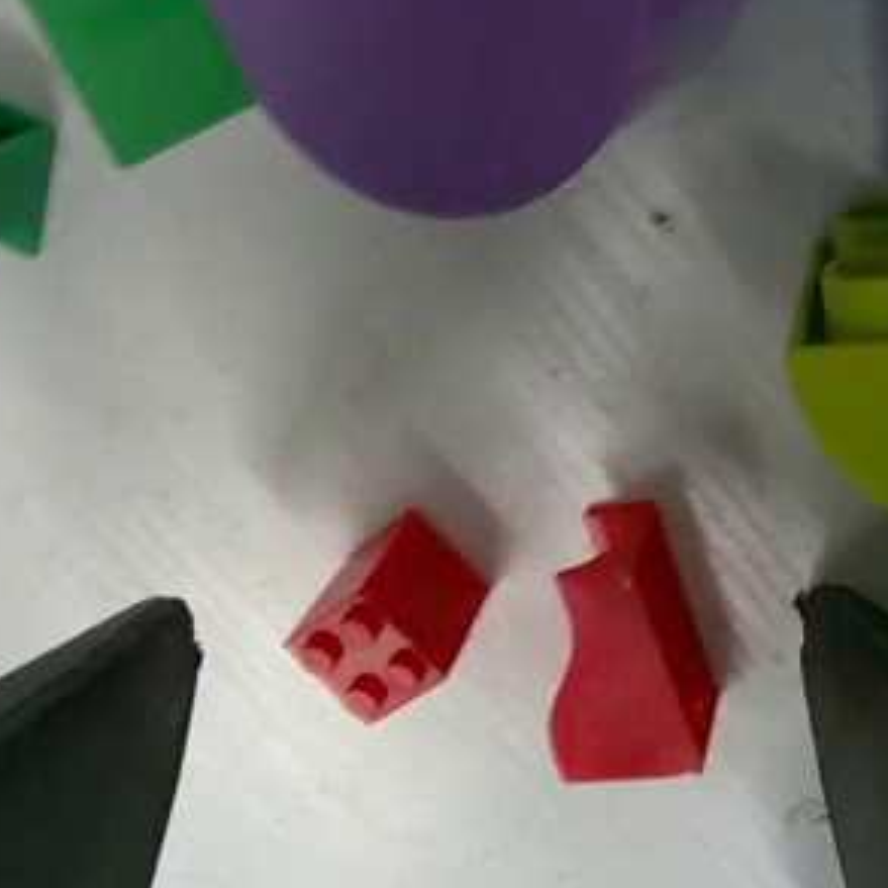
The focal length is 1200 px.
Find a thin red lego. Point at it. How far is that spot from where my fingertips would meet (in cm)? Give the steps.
Where the fingertips would meet: pixel (497, 618), depth ≈ 14.9 cm
Thin red lego: pixel (637, 689), depth ≈ 14.8 cm
Forward = object depth - fingertip depth = 14.8 - 14.9 = -0.1 cm
Right of the fingertips ≈ 1.7 cm
Down from the fingertips ≈ 0.9 cm
Straight-line distance = √(forward² + right² + down²) = √((-0.1)² + 1.7² + 0.9²) = 1.9 cm
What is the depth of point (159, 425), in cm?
16.5
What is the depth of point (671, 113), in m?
0.125
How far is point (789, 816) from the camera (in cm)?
16.8
